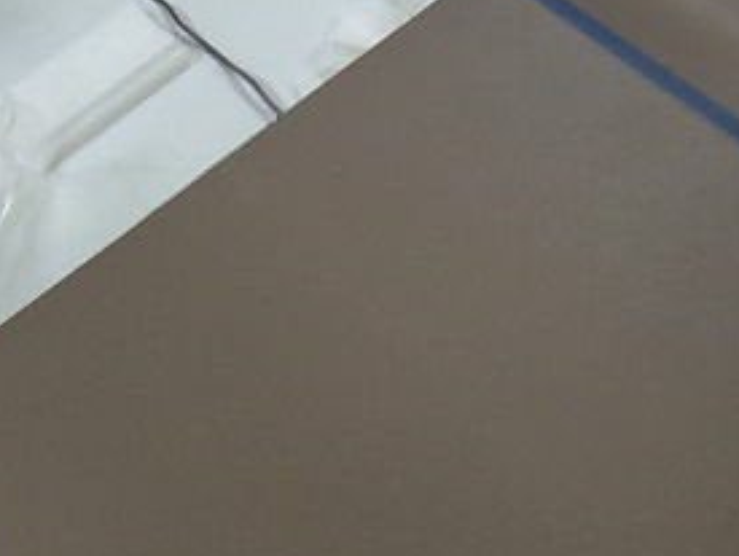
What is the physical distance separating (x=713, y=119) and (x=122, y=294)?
0.998ft

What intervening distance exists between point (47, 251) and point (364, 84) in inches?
10.01

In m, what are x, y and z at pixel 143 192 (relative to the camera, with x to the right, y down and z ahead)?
(-0.145, -0.055, 0.819)

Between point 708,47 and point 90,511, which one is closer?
point 90,511

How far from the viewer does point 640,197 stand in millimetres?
597

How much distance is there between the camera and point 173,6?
91.3 centimetres

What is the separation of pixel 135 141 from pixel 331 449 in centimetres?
36.0

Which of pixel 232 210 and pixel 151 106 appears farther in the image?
pixel 151 106

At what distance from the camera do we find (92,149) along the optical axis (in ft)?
2.795

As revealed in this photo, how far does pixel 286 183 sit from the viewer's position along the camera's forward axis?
652 millimetres

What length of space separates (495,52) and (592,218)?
0.123 meters

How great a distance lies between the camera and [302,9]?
88.1 cm

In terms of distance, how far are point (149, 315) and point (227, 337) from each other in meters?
0.045

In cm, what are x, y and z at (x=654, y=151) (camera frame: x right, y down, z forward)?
(13.8, -6.1, 61.0)

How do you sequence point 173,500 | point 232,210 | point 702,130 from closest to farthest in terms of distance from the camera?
point 173,500
point 702,130
point 232,210

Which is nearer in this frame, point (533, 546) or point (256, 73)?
point (533, 546)

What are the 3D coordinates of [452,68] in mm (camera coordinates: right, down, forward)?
(44, -109, 671)

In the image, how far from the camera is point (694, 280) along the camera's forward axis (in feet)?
1.852

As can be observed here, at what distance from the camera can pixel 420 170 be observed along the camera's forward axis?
63.7 cm

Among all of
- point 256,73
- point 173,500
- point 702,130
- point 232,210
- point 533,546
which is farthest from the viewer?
point 256,73

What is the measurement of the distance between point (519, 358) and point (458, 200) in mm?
98

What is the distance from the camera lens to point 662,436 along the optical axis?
525mm

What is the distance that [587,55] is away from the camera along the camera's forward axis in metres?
0.655
